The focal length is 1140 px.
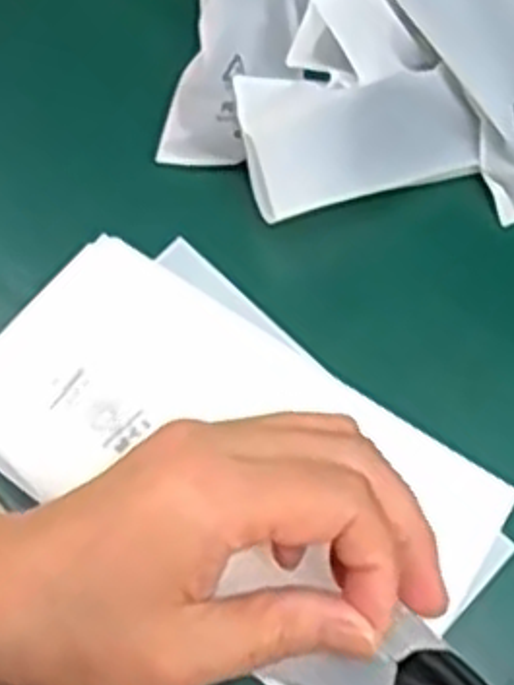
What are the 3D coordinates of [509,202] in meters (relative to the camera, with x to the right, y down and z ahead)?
(0.093, -0.052, 0.418)

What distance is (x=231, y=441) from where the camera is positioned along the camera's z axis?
1.031 ft

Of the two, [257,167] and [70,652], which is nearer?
[70,652]

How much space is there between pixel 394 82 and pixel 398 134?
0.063 feet

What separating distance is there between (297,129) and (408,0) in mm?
64

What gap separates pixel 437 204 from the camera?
0.423 meters

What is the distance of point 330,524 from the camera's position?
1.007 feet

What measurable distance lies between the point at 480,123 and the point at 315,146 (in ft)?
0.206

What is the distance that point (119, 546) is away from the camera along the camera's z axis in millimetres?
302

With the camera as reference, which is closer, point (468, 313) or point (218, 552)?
point (218, 552)

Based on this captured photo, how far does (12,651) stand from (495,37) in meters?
0.258

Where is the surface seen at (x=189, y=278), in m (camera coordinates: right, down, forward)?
(-0.025, -0.024, 0.426)

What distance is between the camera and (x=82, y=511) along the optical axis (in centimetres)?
31.6

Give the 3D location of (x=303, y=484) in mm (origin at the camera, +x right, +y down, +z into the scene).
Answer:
(12, 37, 307)

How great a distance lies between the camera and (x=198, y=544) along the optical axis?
30.2cm

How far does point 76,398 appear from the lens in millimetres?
401

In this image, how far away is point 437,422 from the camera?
40.6 centimetres

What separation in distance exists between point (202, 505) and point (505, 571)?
132 mm

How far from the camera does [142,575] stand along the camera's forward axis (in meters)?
0.303

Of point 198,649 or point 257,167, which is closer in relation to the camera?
point 198,649

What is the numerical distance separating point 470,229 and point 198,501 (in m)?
0.173
